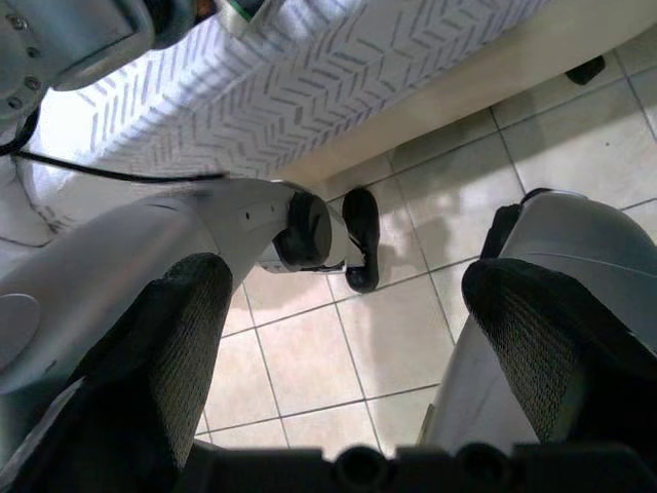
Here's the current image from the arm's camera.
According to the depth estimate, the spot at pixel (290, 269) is 39.8 cm from the camera.
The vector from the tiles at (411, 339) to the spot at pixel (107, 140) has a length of 53.3 cm.
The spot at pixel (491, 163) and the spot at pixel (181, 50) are 48.9 cm apart.
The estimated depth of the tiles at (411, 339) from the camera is 69.6 cm.
